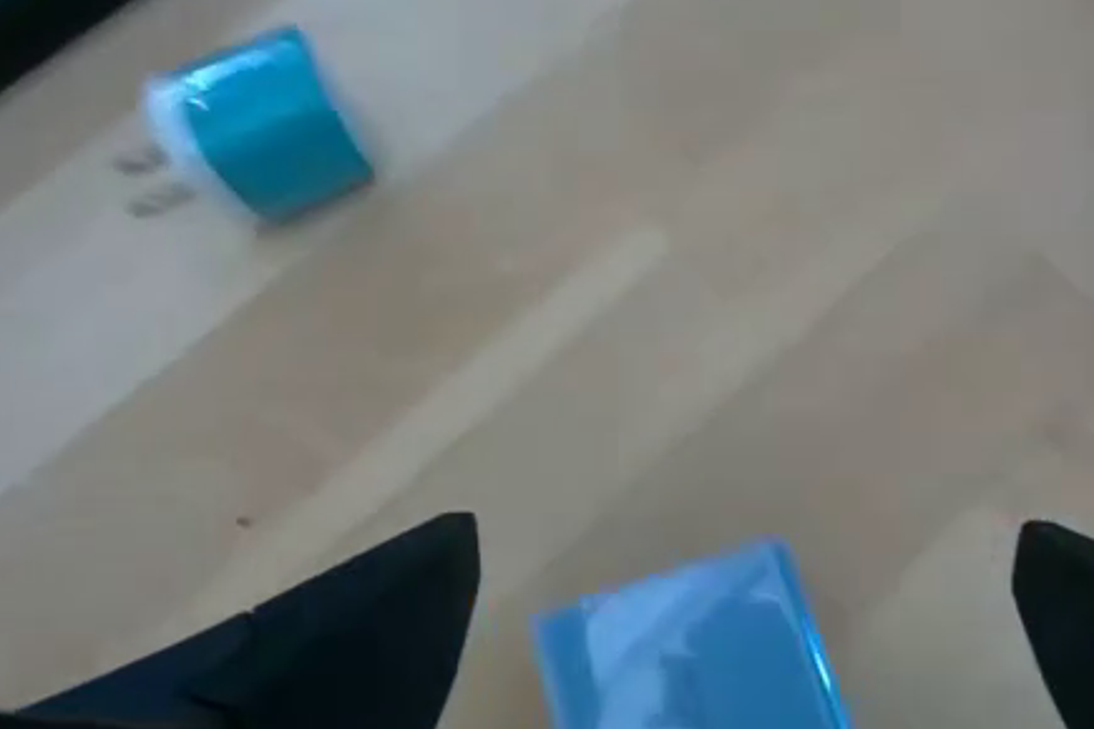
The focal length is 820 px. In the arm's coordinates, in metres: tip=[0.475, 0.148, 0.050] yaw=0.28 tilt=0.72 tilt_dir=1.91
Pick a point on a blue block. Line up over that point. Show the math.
Blue block: at (700, 720)
Where the gripper would land: (738, 578)
Gap right in the picture ≈ -0.006 m
Gap up in the picture ≈ -0.021 m
Picture right, in the arm's axes = (cos(yaw), sin(yaw)) = (cos(0.28), sin(0.28)) = (0.961, 0.276)
Picture up, in the arm's axes = (-sin(yaw), cos(yaw)) = (-0.276, 0.961)
Move = gap right · picture right + gap up · picture up = -0.006 · (0.961, 0.276) + (-0.021) · (-0.276, 0.961) = (0.000, -0.022) m
Target = tip + move = (0.475, 0.148) + (0.000, -0.022) = (0.475, 0.126) m
Distance to move = √(0.000² + (-0.022)²) = 0.022 m
Already lined up (within 0.02 m)? 0.022 ≥ 0.02, so no
